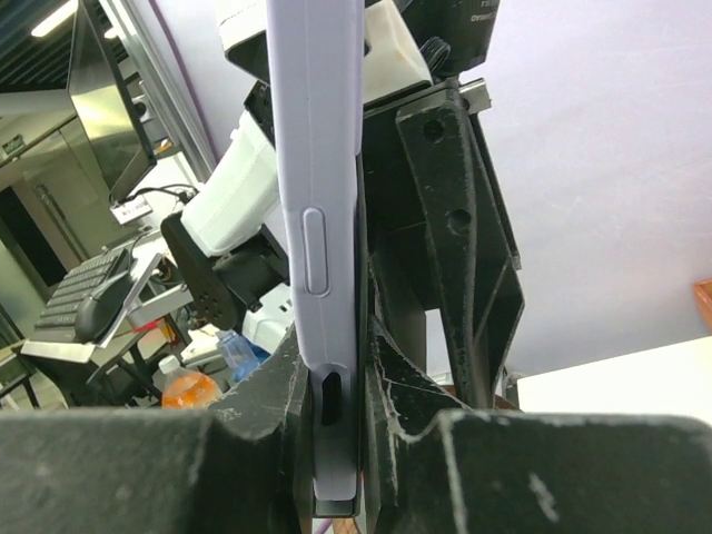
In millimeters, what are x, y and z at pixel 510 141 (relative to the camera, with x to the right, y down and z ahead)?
(199, -162, 626)

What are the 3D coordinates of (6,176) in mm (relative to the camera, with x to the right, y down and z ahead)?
(-3392, -878, 4538)

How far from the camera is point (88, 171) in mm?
4434

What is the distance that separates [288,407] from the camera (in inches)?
3.07

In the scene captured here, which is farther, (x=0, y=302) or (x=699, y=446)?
(x=0, y=302)

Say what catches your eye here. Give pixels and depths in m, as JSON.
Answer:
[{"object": "phone", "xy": [319, 223], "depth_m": 0.078}]

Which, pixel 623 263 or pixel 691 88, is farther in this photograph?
pixel 623 263

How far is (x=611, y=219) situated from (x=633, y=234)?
1.36 inches

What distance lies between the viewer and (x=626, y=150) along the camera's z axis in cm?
59.7

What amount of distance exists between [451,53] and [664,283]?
570 mm

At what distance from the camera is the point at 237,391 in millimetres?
87

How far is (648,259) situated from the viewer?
640 millimetres

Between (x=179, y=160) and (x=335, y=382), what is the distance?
2.295 ft

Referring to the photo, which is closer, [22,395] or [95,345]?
[95,345]

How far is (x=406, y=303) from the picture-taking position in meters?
0.209

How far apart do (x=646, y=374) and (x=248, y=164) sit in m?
0.536

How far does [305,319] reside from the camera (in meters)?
0.092

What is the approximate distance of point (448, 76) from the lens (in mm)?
235
